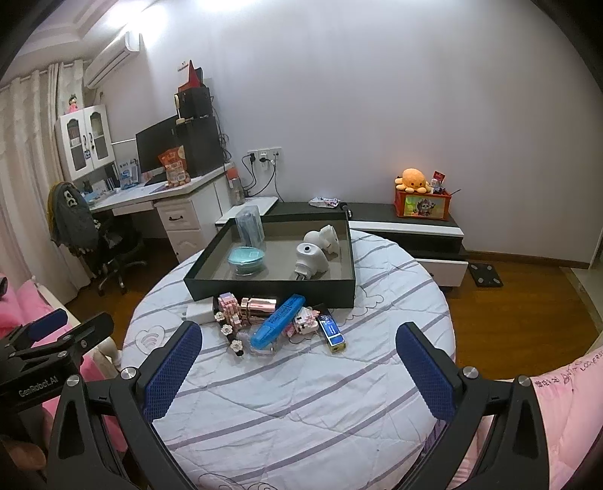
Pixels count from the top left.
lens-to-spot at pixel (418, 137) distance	1136 mm
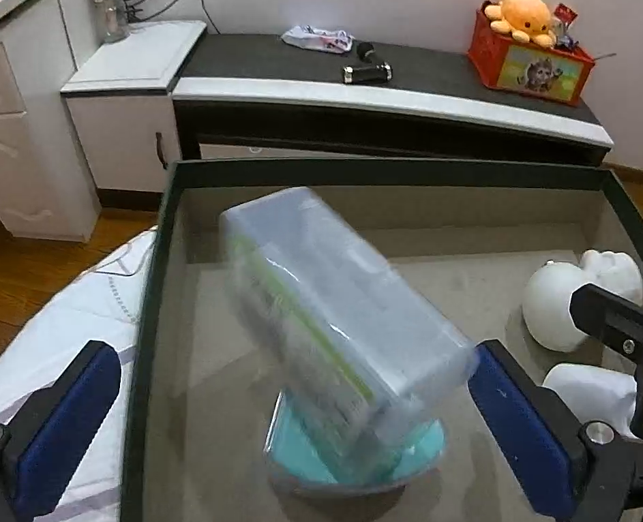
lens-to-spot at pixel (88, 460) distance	156 mm
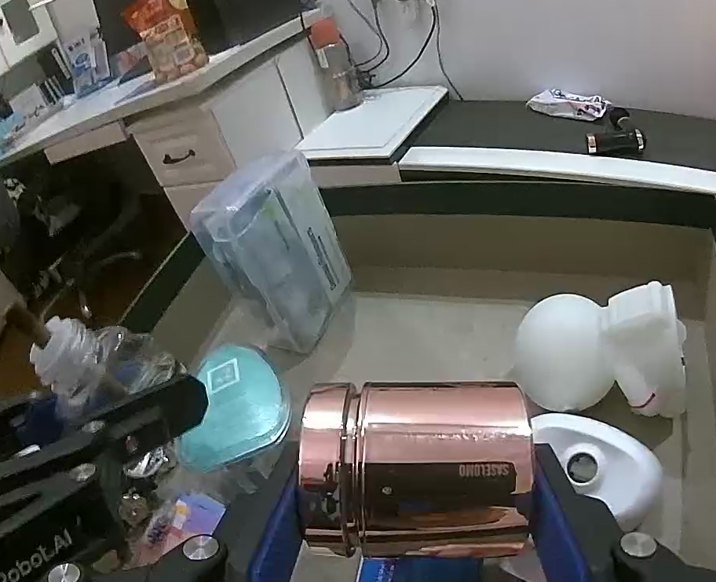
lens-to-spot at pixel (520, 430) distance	88 mm
